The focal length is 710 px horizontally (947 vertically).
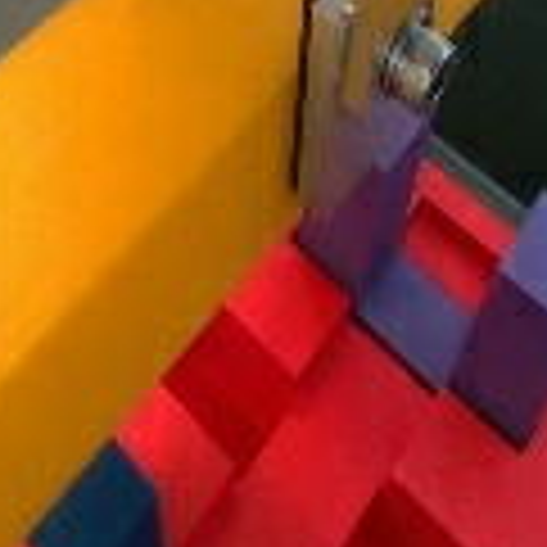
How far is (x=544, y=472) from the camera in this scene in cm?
25.2

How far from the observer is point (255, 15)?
0.396ft

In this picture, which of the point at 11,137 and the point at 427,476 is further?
the point at 427,476

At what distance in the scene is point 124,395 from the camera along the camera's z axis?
0.383ft

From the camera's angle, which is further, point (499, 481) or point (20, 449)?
point (499, 481)

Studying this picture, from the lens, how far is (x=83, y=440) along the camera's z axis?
4.41 inches

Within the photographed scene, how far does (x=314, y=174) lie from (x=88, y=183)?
0.04m

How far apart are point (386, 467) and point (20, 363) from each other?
0.623ft

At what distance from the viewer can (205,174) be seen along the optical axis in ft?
0.35

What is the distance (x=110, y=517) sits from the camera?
178 millimetres

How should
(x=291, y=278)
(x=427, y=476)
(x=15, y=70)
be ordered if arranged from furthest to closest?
1. (x=291, y=278)
2. (x=427, y=476)
3. (x=15, y=70)

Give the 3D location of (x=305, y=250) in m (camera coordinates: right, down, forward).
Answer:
(0.012, -0.007, 0.282)

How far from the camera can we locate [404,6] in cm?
11.2

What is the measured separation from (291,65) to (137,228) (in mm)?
35

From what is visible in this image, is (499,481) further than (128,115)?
Yes

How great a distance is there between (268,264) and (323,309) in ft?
0.08

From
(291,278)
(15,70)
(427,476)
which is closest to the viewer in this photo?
(15,70)

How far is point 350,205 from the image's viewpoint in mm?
251

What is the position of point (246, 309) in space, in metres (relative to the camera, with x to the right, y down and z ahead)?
(-0.011, 0.010, 0.271)

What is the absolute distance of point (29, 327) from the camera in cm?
9.1

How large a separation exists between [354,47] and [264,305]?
0.549ft

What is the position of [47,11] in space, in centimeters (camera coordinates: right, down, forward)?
(-13.5, -11.8, 40.8)
